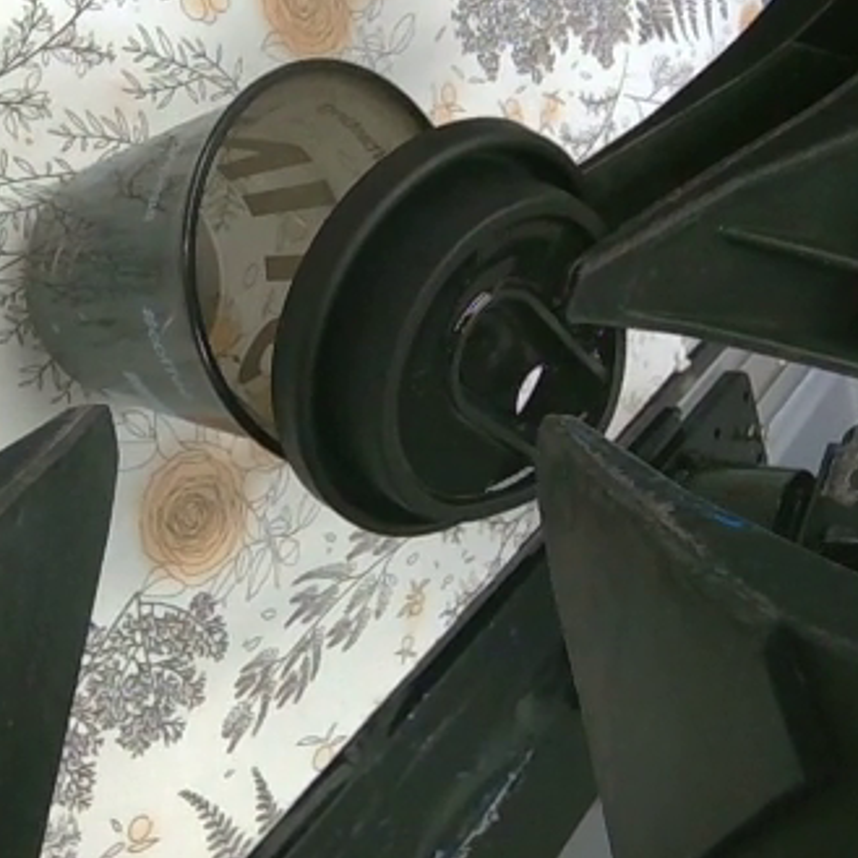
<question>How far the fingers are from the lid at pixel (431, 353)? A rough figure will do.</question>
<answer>45 millimetres.</answer>
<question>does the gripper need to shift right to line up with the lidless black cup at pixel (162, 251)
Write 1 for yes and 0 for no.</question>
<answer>0</answer>
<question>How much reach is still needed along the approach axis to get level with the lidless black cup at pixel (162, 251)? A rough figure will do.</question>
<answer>54 millimetres.</answer>
